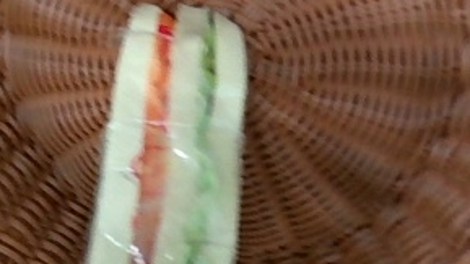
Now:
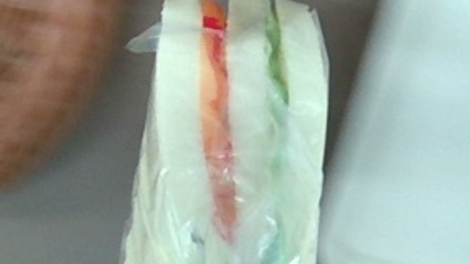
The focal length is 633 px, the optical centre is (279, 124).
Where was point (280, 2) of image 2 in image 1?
moved
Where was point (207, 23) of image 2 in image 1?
moved
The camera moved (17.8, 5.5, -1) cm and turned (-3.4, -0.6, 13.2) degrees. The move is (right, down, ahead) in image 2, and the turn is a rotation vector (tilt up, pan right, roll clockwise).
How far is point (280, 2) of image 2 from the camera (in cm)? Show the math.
Same point in image 1: it moved, so can't triangulate
Depth by eye: about 17.3 cm
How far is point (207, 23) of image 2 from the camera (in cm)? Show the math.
Same point in image 1: it moved, so can't triangulate
Depth by eye: about 16.3 cm
